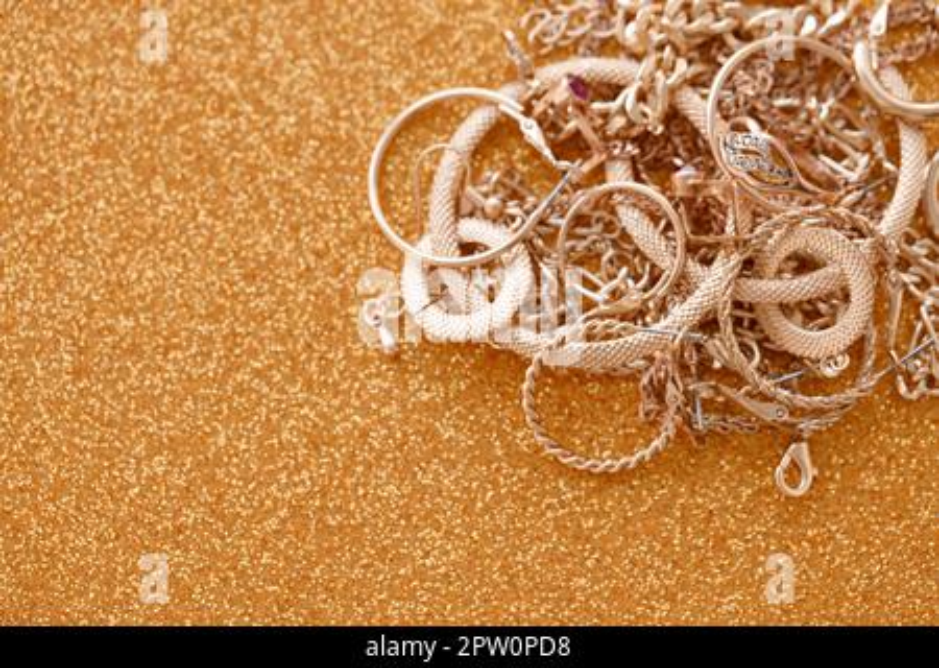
The distance of the circular gold bangle seen at column 526, row 134 from the gold clasp seen at column 804, row 470 is about 9 centimeters.
The distance of the spot at pixel column 735, row 389 from the spot at pixel column 138, row 109 is about 15 centimeters.
The distance of the spot at pixel column 416, row 347 from the spot at pixel column 508, row 570 is about 5 centimeters.
Judging by eye, the circular gold bangle seen at column 526, row 134 is 33 centimeters from the camera.
The z-distance from the camera to the gold clasp seen at column 804, row 470 is 33 centimeters.
The spot at pixel column 416, row 347 is at a depth of 34 centimeters.
Measured from the camera, the spot at pixel column 138, row 109 is 34 centimeters away.
